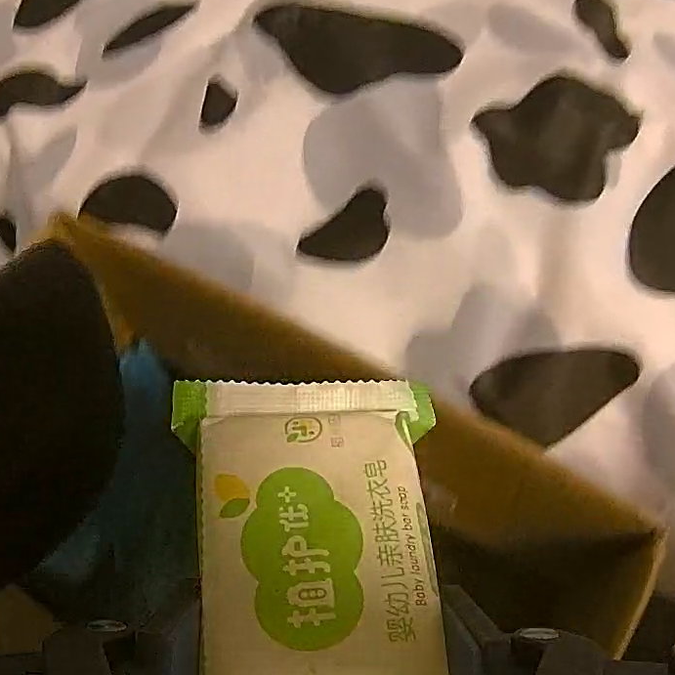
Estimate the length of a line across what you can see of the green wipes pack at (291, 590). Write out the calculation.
Real size: about 4.4 cm
Edges: (202, 597), (436, 579)
Size in the image = sqrt((436 - 202)^2 + (597 - 579)^2) = 235 px
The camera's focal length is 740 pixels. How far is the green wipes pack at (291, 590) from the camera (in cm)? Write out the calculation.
Distance = focal length * real size / size in the image = 740 * 4.4 / 235 = 13.9 cm
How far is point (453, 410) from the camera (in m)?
0.222
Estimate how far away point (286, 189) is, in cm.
29.9
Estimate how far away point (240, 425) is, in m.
0.155
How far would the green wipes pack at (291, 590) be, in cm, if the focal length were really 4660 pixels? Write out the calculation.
Distance = focal length * real size / size in the image = 4660 * 4.4 / 235 = 87.3 cm
